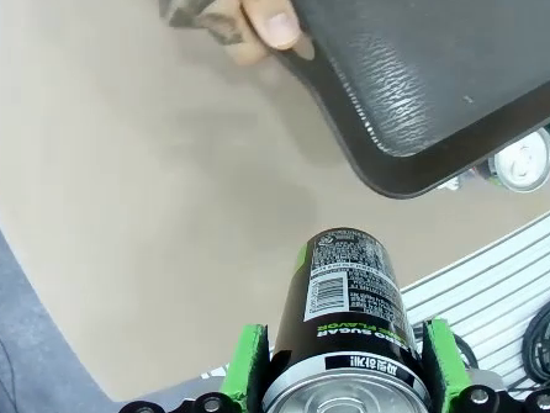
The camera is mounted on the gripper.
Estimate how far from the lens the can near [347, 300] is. Approximately 14.6 centimeters.
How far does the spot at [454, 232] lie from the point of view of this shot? 46.4 centimeters from the camera.
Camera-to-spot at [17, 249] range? It's about 50.7 centimeters away.
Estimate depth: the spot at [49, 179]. About 48.2 centimeters from the camera.
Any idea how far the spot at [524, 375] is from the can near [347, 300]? roughly 69.9 centimeters
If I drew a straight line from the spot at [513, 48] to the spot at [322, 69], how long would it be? Just about 14.2 centimeters.
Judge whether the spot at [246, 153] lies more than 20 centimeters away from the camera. Yes
